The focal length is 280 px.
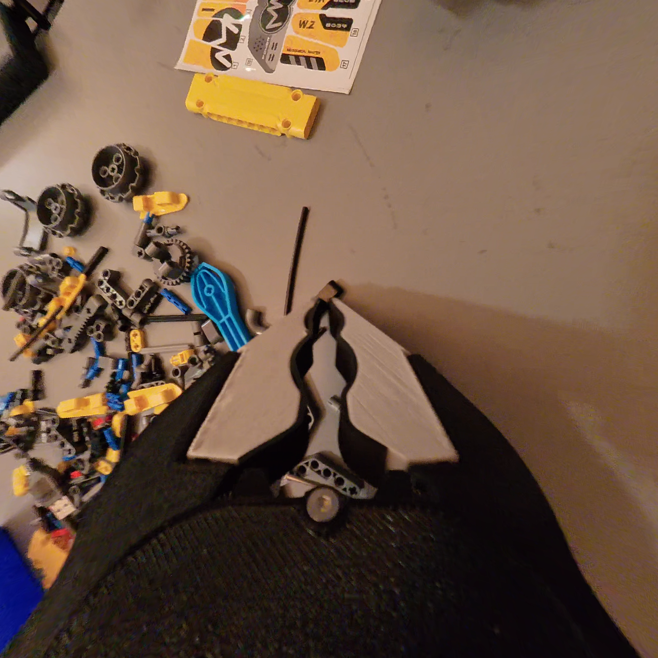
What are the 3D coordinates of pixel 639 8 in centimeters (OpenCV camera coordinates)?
(14.0, -14.5, 12.6)

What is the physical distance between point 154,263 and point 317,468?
0.158m

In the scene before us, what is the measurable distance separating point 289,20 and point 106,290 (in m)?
0.211

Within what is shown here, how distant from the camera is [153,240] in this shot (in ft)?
0.634

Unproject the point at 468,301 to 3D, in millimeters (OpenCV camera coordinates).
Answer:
(71, -15, 143)

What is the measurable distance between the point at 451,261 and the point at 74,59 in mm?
324

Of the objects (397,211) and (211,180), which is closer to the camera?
(397,211)

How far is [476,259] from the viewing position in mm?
142

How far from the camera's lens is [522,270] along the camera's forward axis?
0.137 metres

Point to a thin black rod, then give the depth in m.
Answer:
(296, 261), 0.167 m

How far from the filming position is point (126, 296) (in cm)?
19.5

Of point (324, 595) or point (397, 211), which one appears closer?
point (324, 595)

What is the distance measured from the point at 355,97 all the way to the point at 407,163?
5.1cm

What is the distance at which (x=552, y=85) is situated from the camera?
0.135m

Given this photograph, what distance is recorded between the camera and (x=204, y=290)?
0.565 feet

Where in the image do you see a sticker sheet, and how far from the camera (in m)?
[283, 33], 0.171 m

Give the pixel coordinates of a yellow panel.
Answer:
(252, 106)

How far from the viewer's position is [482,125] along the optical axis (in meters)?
0.142

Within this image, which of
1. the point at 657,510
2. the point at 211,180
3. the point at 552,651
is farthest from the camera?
the point at 211,180

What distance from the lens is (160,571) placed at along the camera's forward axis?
0.044 m
